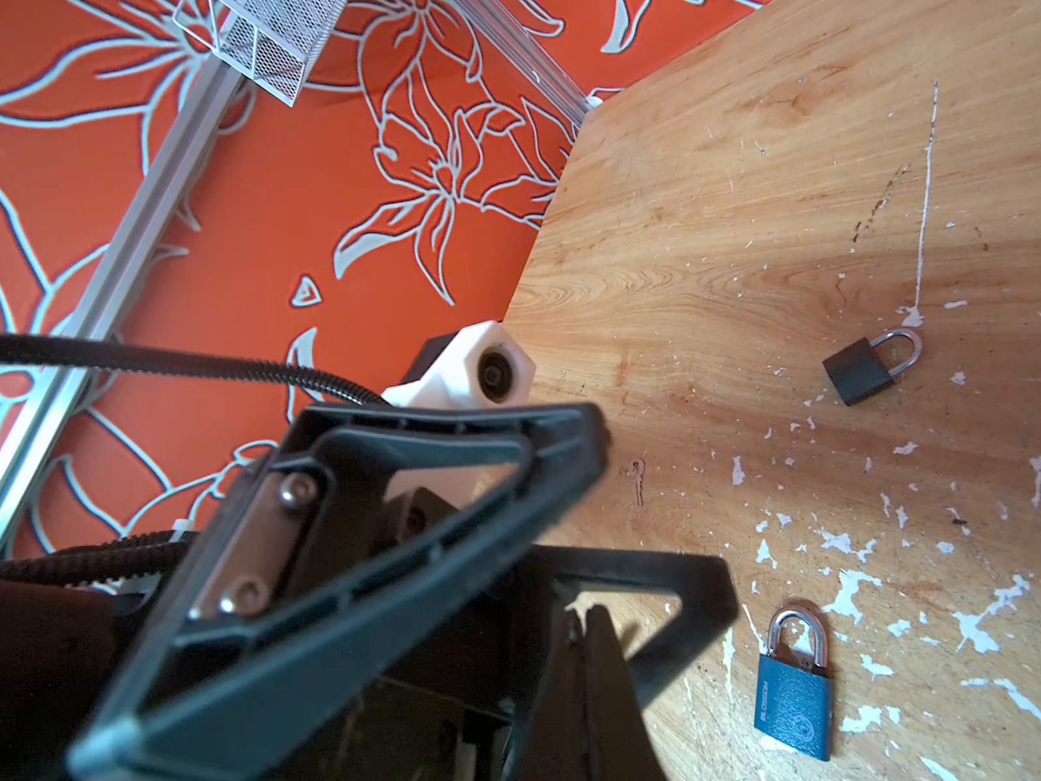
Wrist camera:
Give me the width of the padlock at (x=793, y=693), please. Roughly is fine. -> 0.04 m
I want to know how far the padlock at (x=793, y=693) is from the camera. Roughly is fine. -> 0.23 m
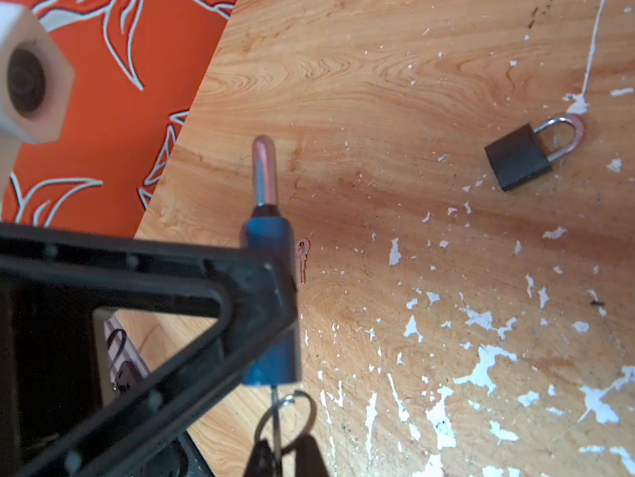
I want to know how far the padlock is from the camera. Roughly is fine. -> 0.24 m
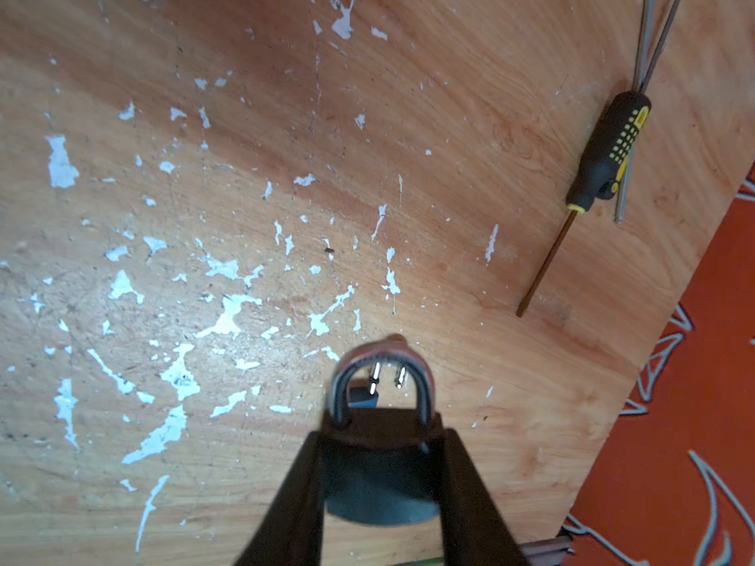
I want to know how far the dark padlock at (x=378, y=457) is from the camera. Roughly is fine. -> 0.08 m
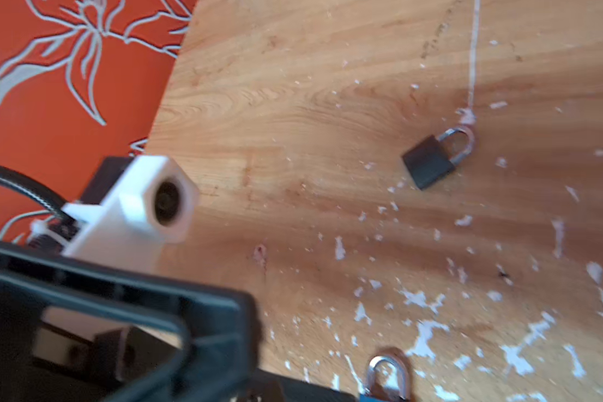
I want to know how far the black padlock at (x=427, y=161) is from the camera. Roughly is fine. -> 0.28 m
